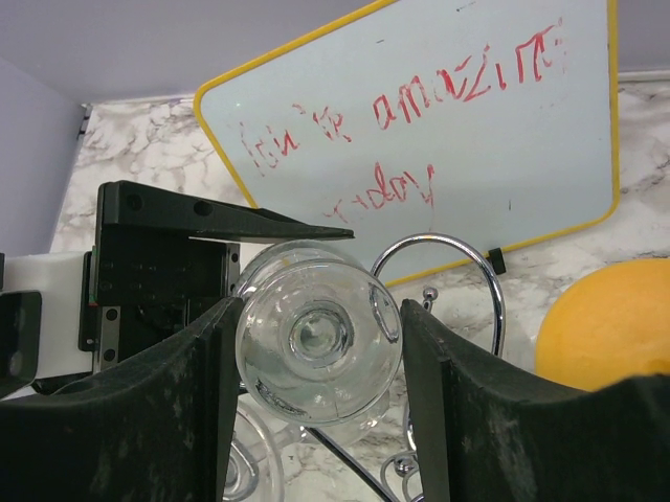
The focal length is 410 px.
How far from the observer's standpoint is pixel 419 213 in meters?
0.427

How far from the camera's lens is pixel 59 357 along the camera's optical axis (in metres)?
0.189

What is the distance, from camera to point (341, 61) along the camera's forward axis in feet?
1.114

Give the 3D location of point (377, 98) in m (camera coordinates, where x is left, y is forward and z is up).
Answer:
(-0.034, 0.357, 0.135)

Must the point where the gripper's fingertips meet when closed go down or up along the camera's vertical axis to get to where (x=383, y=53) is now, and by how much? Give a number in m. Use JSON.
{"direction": "up", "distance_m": 0.184}

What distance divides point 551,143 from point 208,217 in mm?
323

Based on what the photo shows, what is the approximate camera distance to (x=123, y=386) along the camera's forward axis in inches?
2.83

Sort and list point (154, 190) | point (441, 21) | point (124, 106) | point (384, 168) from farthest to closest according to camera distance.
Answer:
point (124, 106)
point (384, 168)
point (441, 21)
point (154, 190)

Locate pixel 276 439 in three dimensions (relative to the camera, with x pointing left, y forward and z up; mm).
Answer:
(77, 512, -233)

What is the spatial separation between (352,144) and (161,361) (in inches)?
12.79

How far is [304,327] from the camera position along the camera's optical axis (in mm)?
140

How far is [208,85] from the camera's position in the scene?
13.90 inches

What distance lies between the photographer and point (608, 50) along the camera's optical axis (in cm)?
33.0

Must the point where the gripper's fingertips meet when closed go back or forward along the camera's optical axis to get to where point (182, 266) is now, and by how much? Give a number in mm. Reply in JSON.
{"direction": "forward", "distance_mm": 81}

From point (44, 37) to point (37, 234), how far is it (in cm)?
33.8

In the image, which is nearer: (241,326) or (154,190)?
(241,326)

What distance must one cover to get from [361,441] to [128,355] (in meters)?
0.348

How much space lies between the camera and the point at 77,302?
196 millimetres

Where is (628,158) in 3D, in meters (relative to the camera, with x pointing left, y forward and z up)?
(-0.328, 0.458, 0.108)

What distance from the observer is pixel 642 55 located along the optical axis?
464 mm

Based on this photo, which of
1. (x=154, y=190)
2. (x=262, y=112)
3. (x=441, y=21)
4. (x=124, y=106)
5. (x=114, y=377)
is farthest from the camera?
(x=124, y=106)

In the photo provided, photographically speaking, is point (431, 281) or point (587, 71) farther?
point (431, 281)

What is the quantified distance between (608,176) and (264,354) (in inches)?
15.90

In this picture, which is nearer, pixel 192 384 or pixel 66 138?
pixel 192 384

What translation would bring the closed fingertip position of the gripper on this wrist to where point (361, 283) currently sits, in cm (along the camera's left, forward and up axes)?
(-1.4, -0.2, 0.9)

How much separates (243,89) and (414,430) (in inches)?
12.73

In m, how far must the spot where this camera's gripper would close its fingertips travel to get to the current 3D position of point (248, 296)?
0.028
